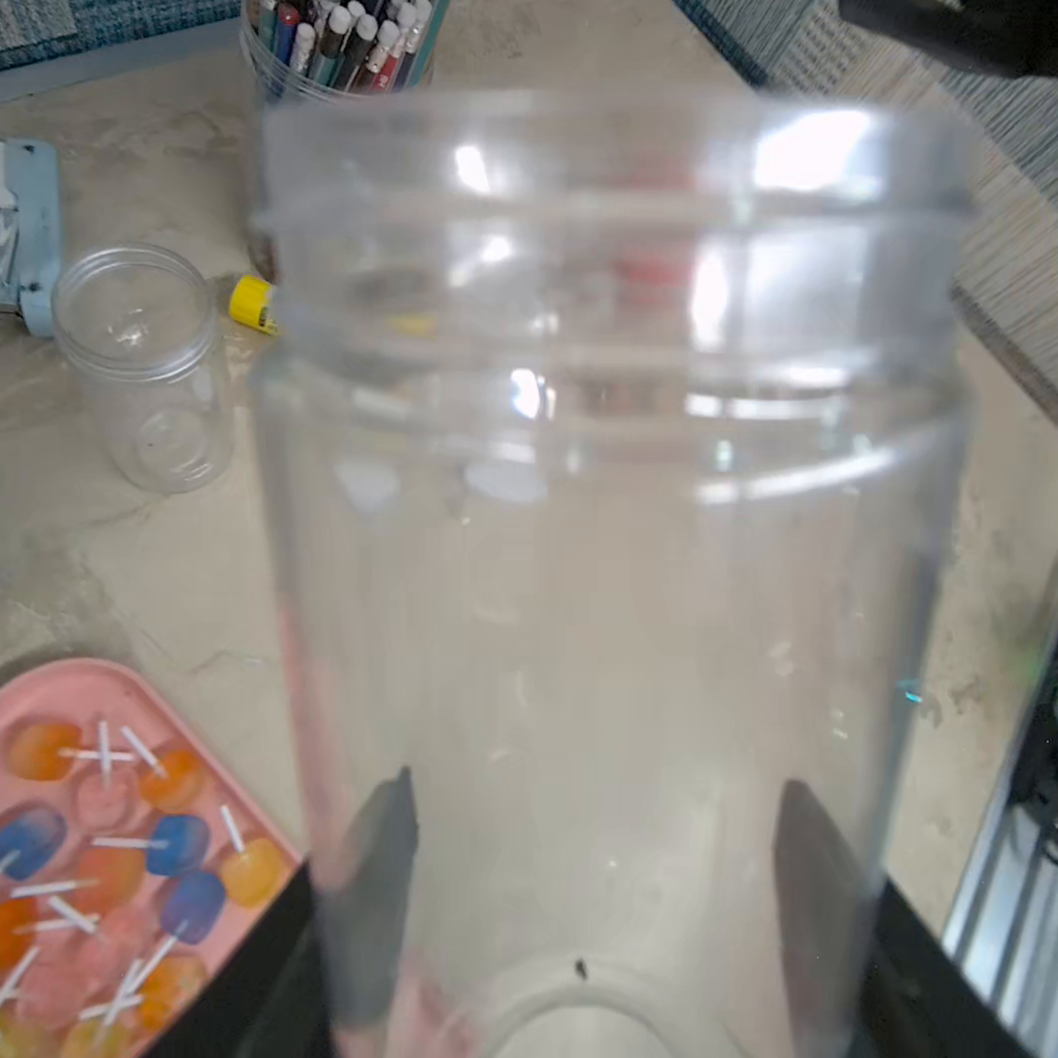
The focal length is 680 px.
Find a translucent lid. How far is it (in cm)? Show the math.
Position in the image: (131, 294)
Opposite edges: (125, 247), (142, 379)
Size in pixels = √((142 − 125)² + (379 − 247)²) = 133 px
Actual size ≈ 4.9 cm
Depth = focal length × actual size / size in pixels = 680 × 4.9 / 133 = 25.1 cm
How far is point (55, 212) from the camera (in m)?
0.338
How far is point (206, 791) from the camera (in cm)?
28.4
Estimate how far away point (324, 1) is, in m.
0.257
